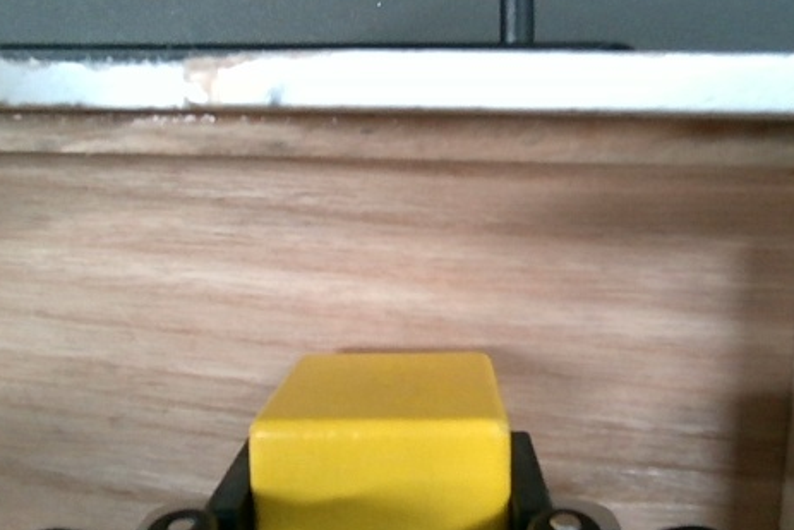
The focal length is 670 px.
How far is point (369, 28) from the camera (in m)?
0.280
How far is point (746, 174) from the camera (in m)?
0.170
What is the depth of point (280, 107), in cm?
10.8
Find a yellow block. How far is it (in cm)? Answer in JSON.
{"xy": [378, 451], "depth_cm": 12.0}
